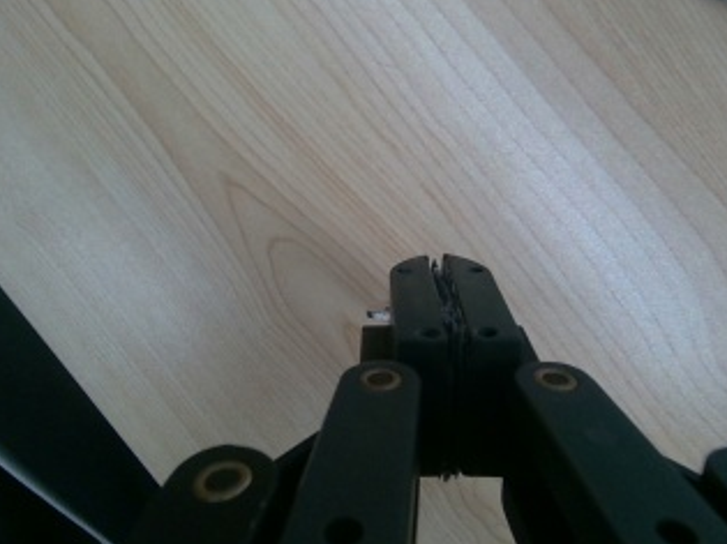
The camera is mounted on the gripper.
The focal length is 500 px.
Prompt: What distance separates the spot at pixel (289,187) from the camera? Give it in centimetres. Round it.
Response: It's 19 cm away.

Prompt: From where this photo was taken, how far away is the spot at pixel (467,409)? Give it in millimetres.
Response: Approximately 80 mm.

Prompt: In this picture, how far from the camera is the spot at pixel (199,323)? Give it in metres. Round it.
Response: Roughly 0.20 m.

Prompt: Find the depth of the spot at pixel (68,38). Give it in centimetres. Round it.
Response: 20 cm.

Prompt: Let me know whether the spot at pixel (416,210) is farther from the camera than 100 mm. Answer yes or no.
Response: yes

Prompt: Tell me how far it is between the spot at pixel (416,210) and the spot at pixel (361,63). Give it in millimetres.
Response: Around 58 mm.

